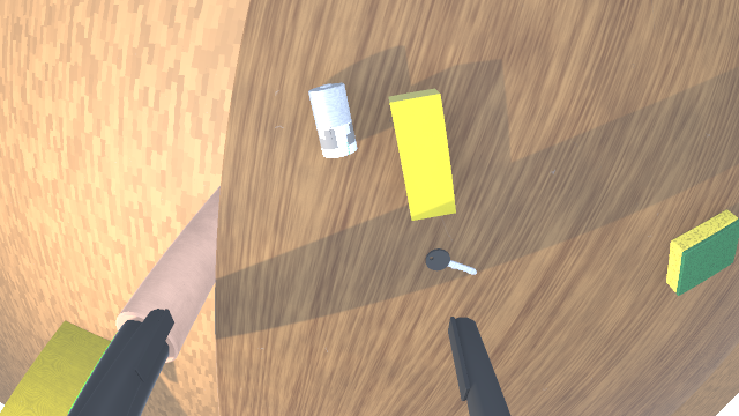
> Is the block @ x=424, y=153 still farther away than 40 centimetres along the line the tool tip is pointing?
No
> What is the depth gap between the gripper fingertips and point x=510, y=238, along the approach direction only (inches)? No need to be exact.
8 inches more.
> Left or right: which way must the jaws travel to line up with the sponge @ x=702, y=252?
Going by the photo, right.
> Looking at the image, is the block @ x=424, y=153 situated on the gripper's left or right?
Should be right.
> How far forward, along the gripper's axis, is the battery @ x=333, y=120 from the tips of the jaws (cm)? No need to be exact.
18 centimetres more.
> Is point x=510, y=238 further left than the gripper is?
No
